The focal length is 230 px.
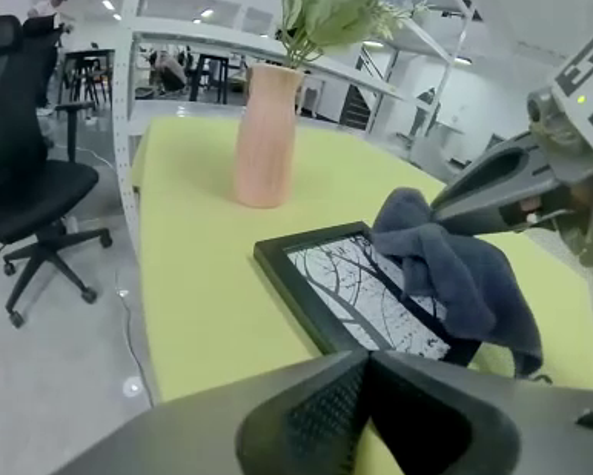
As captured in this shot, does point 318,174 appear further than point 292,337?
Yes

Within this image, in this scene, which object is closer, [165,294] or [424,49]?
[165,294]

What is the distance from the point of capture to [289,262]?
6.53 inches

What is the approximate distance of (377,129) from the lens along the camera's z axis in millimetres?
2056

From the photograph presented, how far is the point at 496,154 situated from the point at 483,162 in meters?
0.014

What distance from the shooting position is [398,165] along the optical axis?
1.807 feet

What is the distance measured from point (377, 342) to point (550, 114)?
0.620ft

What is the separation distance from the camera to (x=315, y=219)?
24.5 centimetres

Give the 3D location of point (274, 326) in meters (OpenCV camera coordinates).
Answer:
(-0.015, 0.053, 0.136)

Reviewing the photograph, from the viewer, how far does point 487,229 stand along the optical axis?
0.132 meters

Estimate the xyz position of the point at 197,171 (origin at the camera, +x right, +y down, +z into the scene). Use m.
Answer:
(-0.126, -0.081, 0.290)

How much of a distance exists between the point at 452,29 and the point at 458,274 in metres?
4.978

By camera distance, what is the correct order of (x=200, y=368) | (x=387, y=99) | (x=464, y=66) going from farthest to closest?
(x=464, y=66), (x=387, y=99), (x=200, y=368)

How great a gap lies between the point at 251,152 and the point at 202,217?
0.073 metres

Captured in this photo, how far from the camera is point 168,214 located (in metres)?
0.209

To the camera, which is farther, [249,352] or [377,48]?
[377,48]

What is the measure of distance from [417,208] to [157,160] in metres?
0.323

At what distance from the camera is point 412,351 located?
0.118 metres

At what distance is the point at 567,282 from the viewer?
22.5 cm

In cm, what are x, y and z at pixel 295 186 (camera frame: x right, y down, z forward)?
(-0.2, -6.6, 30.3)

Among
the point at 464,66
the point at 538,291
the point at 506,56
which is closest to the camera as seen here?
the point at 538,291

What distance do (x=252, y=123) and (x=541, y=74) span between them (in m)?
5.437

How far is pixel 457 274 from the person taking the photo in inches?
4.90
